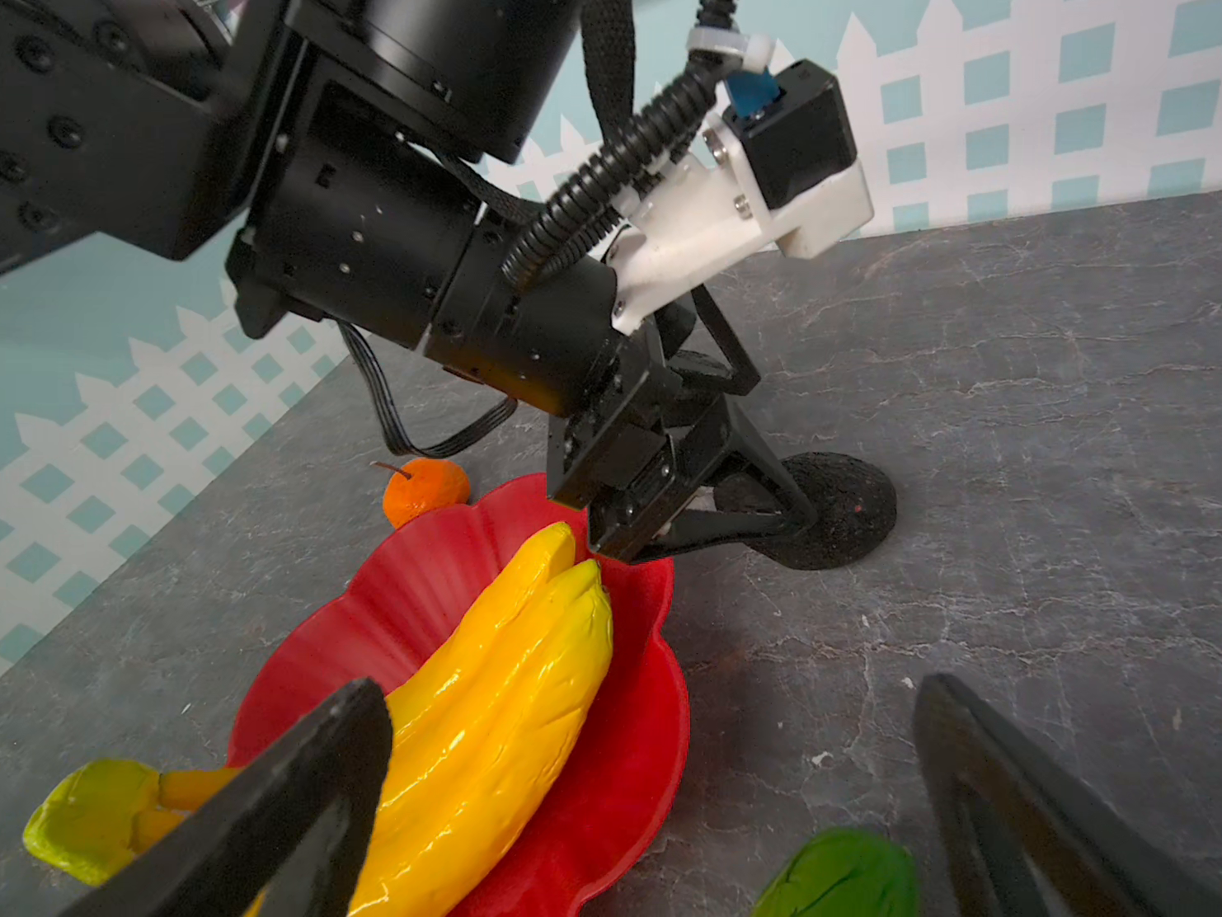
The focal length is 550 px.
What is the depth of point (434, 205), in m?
0.173
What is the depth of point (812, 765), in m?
0.227
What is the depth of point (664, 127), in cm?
13.4
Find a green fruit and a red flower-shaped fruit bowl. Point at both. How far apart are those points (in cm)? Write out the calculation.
Green fruit: at (849, 873), depth ≈ 17.1 cm
Red flower-shaped fruit bowl: at (387, 623), depth ≈ 33.8 cm
Gap across the image ≈ 22.3 cm
Depth gap = 33.8 − 17.1 = 16.7 cm
Straight-line distance = √(gap across the image² + depth gap²) = √(22.3² + 16.7²) = 27.9 cm
